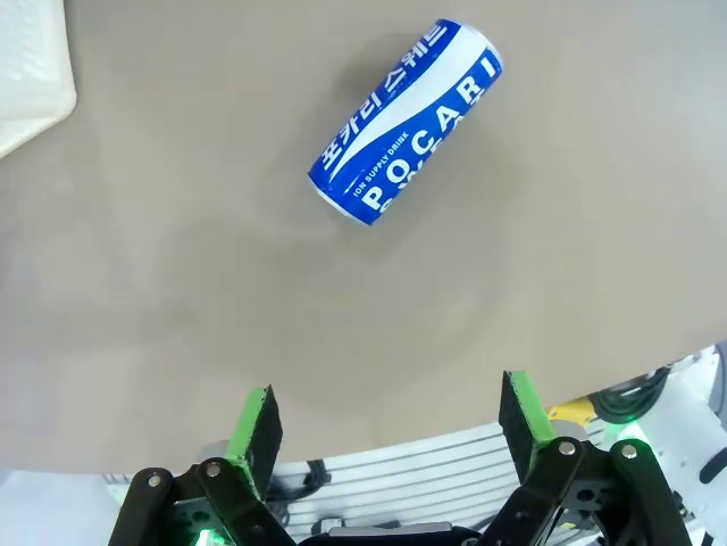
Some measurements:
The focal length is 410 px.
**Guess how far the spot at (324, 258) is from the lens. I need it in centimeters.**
29.5 cm

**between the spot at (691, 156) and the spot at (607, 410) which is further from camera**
The spot at (607, 410)

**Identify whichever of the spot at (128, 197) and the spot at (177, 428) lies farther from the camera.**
The spot at (177, 428)

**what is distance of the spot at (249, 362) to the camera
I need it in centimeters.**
32.3 cm

